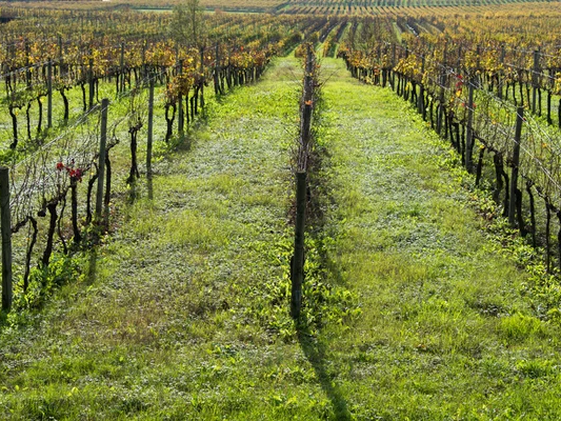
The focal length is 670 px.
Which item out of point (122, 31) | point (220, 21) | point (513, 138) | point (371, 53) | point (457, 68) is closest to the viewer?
point (513, 138)

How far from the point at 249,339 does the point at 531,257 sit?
4617 millimetres

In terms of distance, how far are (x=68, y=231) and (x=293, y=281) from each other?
14.0ft

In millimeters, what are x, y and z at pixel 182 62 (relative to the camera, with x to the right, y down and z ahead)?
(-2727, -4119, 18618)

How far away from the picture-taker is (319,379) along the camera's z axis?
6.59 m

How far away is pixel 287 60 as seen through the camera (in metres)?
43.5

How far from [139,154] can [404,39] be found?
38401mm

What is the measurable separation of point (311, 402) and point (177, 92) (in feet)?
40.3

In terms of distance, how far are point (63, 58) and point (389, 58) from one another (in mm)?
14064

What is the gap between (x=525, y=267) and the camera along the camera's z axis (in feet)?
30.6

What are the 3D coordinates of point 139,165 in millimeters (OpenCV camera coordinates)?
(-3011, -955, 14252)

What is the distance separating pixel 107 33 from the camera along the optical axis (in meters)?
51.0

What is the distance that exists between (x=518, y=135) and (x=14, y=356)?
27.6 ft

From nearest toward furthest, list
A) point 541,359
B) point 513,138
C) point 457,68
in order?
point 541,359
point 513,138
point 457,68

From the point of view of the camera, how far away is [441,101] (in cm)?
1731

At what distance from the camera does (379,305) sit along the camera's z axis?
8.22 meters

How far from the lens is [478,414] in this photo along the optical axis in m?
6.09

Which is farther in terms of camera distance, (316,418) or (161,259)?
(161,259)

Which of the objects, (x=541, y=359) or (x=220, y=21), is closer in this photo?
(x=541, y=359)

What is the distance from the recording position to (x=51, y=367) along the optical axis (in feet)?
21.5

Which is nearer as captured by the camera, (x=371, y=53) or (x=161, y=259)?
(x=161, y=259)

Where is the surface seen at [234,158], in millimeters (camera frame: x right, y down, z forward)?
(-1042, -1171, 15052)

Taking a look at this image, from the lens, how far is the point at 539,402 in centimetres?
624
